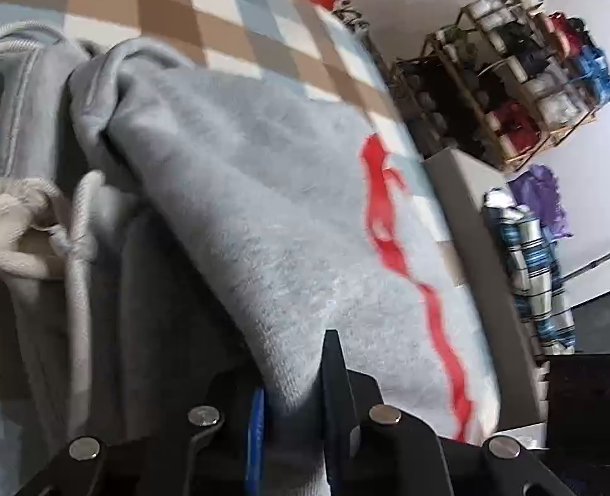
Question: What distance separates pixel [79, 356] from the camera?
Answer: It's 10.4 cm away.

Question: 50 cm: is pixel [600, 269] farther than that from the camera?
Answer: yes

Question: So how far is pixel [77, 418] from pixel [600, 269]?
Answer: That's roughly 176.1 cm.

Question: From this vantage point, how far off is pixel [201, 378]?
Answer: Estimated at 11.7 cm.

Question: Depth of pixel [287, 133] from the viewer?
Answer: 20.5 cm.

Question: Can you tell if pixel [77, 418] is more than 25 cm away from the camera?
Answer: no

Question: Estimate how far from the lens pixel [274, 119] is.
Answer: Somewhere near 20.6 cm.

